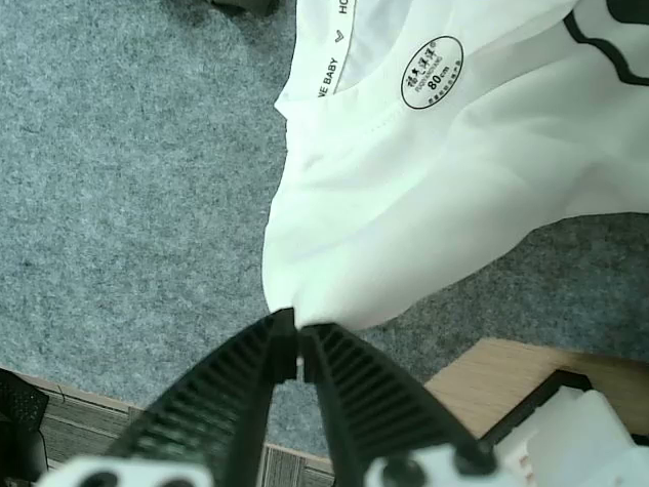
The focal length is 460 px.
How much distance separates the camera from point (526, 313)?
0.711 ft

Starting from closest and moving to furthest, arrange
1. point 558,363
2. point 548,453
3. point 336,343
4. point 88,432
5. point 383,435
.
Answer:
point 383,435 → point 336,343 → point 548,453 → point 558,363 → point 88,432

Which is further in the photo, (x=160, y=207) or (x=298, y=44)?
(x=160, y=207)

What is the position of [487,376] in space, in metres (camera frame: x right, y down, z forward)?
(0.082, 0.067, 0.234)

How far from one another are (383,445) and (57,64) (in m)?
0.272

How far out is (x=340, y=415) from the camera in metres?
0.092

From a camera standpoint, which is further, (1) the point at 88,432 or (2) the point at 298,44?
(1) the point at 88,432

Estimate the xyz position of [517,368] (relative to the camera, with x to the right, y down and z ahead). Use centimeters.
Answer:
(9.6, 6.2, 23.0)

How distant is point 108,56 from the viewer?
24.9 cm

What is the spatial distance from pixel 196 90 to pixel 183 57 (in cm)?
1.7

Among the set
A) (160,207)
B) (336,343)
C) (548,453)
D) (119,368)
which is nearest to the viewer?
(336,343)

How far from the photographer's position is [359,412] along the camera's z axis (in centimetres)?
9.1

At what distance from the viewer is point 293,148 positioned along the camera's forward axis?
227 mm

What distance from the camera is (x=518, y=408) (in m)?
0.236

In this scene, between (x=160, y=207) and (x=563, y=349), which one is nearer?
(x=563, y=349)

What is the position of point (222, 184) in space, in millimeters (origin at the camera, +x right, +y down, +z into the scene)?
(-54, -32, 247)

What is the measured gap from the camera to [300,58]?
0.222m

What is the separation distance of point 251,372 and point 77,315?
23.0cm

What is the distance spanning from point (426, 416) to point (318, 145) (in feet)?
0.483

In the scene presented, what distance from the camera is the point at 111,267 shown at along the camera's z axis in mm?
275

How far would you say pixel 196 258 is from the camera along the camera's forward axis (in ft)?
0.853

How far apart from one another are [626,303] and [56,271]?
31.0 cm

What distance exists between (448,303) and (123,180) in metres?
0.189
